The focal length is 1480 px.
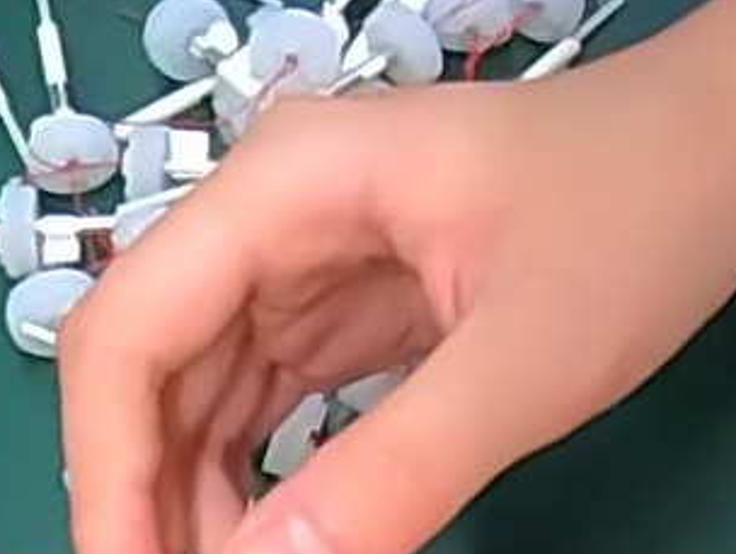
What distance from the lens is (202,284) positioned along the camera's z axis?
0.211 meters

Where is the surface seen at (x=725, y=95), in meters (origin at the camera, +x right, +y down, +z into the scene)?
(0.058, -0.029, 0.238)

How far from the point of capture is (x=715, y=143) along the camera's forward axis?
233mm

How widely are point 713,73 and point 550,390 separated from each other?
0.226 ft

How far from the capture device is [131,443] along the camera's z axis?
0.684 ft

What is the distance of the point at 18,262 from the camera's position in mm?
331

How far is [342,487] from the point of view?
195mm

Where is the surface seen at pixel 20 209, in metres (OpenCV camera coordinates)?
(-0.078, -0.015, 0.330)

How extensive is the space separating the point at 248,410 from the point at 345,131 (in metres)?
0.056

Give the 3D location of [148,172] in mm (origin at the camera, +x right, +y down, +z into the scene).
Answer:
(-50, -24, 335)

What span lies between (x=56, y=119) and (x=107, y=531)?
15.9cm

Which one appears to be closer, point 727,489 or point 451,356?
point 451,356

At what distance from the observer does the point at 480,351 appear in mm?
202

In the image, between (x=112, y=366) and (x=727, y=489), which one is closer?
(x=112, y=366)

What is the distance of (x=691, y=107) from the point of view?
23.5cm

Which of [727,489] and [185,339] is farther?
[727,489]

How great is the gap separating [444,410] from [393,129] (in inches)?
1.81

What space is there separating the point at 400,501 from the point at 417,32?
0.167 metres

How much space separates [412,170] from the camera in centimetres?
21.6

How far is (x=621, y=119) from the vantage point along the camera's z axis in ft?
0.751

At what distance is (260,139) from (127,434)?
46 mm
